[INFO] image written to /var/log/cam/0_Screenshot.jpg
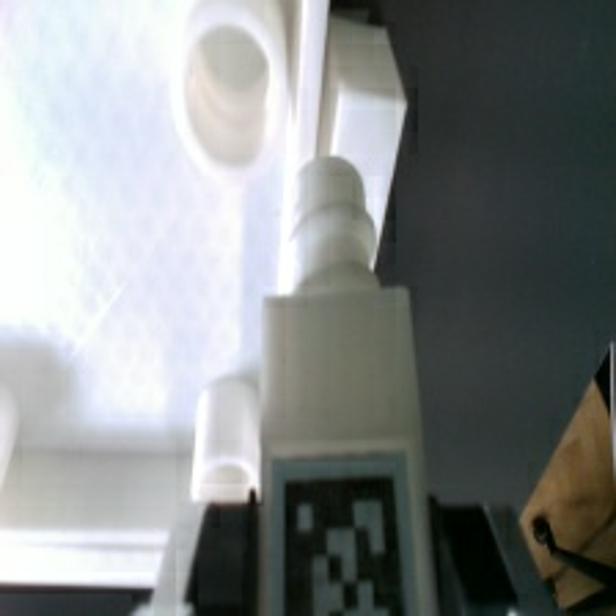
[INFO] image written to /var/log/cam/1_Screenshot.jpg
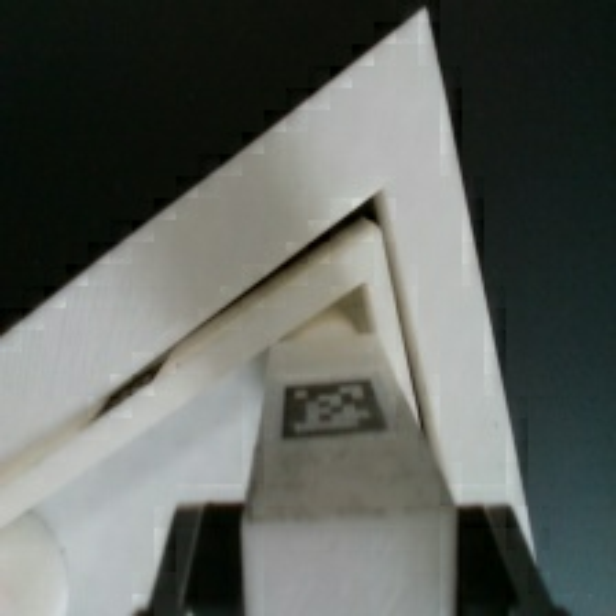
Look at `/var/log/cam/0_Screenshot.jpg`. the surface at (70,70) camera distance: 14.6 cm
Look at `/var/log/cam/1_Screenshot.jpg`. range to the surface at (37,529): 14.7 cm
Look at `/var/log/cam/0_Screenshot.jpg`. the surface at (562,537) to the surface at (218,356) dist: 207.5 cm
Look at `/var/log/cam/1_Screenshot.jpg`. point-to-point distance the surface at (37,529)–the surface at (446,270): 14.1 cm
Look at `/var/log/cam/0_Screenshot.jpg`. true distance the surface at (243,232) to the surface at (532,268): 13.4 cm
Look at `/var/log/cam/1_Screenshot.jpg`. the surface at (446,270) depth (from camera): 11.8 cm
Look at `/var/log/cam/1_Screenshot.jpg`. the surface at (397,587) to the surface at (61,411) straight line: 10.2 cm
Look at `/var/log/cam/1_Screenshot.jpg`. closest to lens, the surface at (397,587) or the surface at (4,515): The surface at (397,587)
